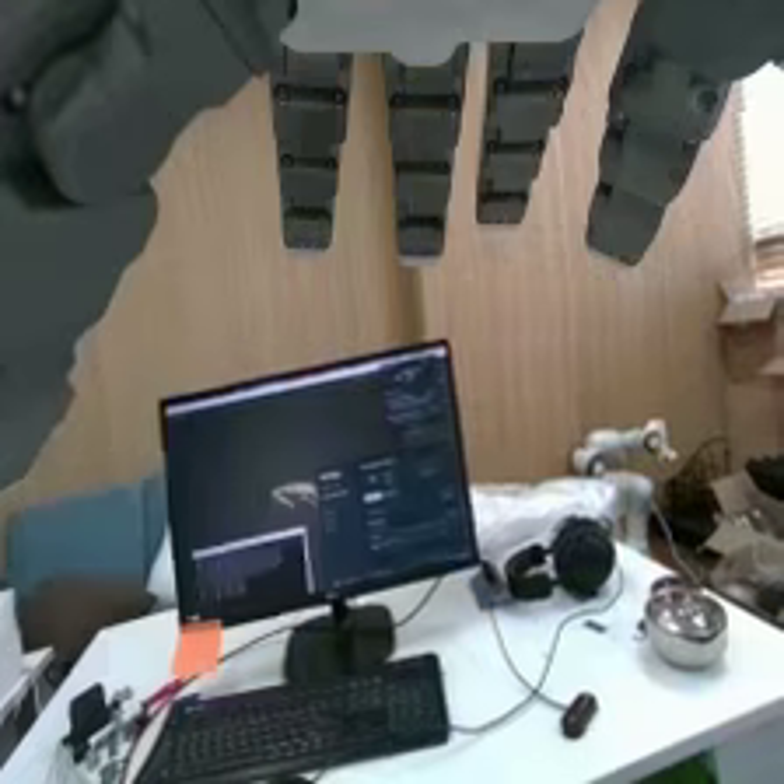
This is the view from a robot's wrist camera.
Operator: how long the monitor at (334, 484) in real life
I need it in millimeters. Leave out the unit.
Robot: 545
